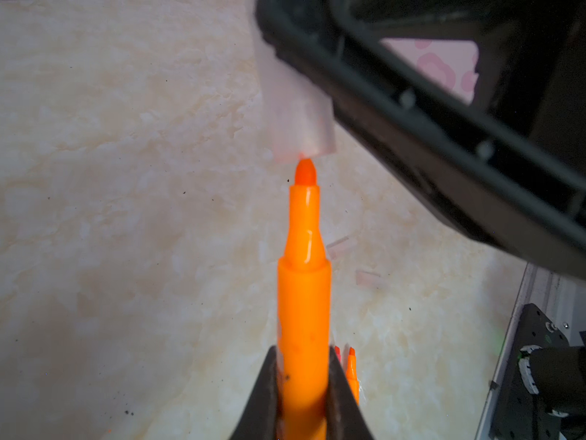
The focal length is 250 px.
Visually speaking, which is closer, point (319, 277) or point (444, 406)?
point (319, 277)

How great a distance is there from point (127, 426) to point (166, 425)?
25 millimetres

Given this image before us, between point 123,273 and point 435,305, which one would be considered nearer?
point 123,273

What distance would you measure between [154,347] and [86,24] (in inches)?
15.60

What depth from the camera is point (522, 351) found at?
0.304m

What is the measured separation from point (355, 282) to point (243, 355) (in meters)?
0.143

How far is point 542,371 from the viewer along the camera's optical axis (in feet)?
0.906

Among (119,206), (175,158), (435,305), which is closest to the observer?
(119,206)

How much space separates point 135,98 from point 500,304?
21.90 inches

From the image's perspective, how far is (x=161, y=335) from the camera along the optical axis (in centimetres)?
20.9

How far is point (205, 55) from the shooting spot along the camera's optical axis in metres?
0.381

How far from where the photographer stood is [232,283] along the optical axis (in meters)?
0.245

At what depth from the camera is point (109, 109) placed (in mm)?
288

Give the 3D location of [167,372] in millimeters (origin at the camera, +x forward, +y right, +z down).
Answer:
(199, -100, 114)

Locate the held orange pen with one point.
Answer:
(304, 297)

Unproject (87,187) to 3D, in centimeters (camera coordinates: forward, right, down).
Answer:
(24.3, -19.8, -3.0)

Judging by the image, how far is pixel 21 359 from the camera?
17.8cm

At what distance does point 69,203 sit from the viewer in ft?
0.761

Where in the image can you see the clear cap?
(297, 114)
